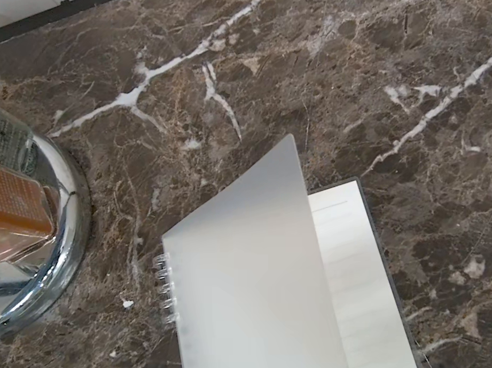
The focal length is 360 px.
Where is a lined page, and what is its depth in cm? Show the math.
Position in the image: (365, 303)
Endpoints: (345, 353), (407, 337)
Size in pixels = sqrt((407 - 345)**2 + (353 - 337)**2) = 64 px
True size ~ 4.3 cm
Distance = focal length * true size / size in pixels = 360 * 4.3 / 64 = 24.2 cm
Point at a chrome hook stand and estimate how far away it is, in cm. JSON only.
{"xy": [12, 303], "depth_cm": 23.6}
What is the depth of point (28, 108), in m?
0.294
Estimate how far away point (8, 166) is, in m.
0.232
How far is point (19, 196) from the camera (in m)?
0.220
